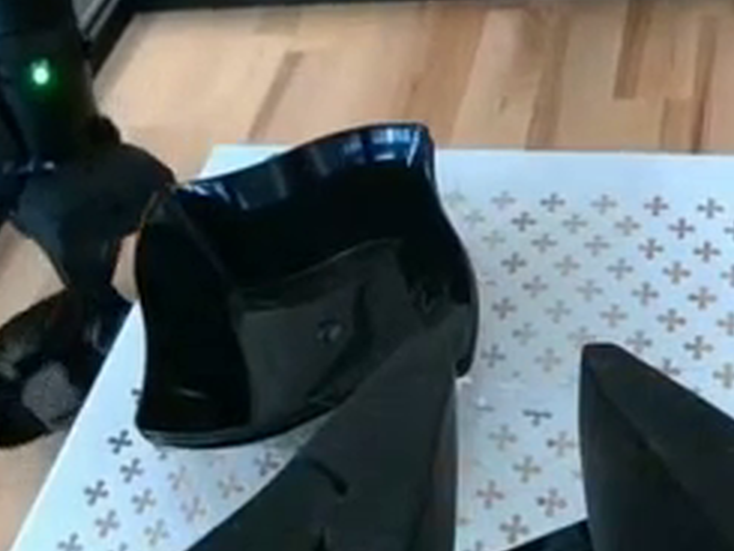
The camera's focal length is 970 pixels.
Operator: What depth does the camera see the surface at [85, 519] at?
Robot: About 280 millimetres.
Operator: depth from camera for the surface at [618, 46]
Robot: About 553 millimetres.
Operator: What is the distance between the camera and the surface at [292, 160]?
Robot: About 288 millimetres.
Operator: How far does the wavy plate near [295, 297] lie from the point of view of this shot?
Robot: About 298 millimetres.
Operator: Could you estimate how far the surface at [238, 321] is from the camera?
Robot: About 295 millimetres.
